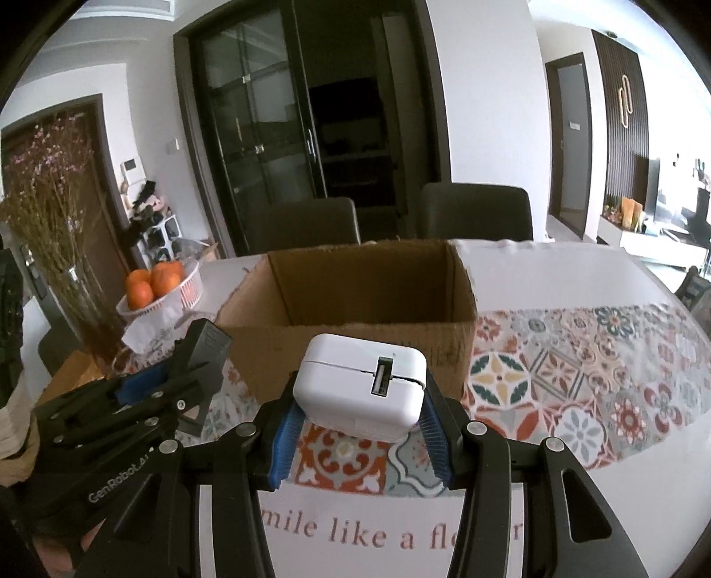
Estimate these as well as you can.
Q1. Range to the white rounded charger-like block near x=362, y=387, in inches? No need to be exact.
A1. 3 inches.

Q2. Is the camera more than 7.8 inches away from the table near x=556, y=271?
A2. Yep.

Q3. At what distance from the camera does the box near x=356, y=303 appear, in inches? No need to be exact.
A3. 14 inches.

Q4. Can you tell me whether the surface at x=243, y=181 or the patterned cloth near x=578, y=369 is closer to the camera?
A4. The patterned cloth near x=578, y=369.

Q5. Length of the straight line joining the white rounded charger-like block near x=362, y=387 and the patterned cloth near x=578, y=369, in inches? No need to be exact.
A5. 14 inches.

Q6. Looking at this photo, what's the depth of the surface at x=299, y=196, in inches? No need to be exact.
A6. 62 inches.

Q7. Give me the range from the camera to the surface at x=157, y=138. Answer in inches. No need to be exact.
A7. 49 inches.

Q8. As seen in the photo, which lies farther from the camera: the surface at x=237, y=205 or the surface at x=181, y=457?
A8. The surface at x=237, y=205.

